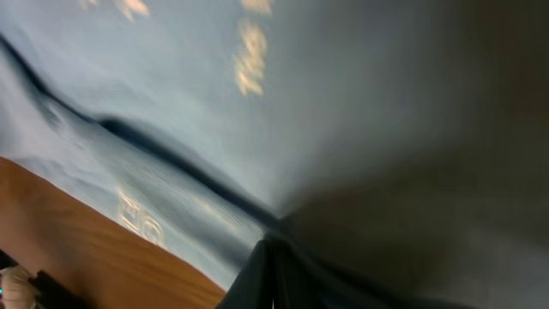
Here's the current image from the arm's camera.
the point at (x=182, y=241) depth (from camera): 14.3 centimetres.
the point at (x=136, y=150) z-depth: 13.4 centimetres.
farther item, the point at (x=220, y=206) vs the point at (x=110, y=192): The point at (x=110, y=192).
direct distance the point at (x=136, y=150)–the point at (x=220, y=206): 5.4 centimetres.
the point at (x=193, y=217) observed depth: 12.9 centimetres.
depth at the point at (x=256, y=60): 8.0 centimetres.
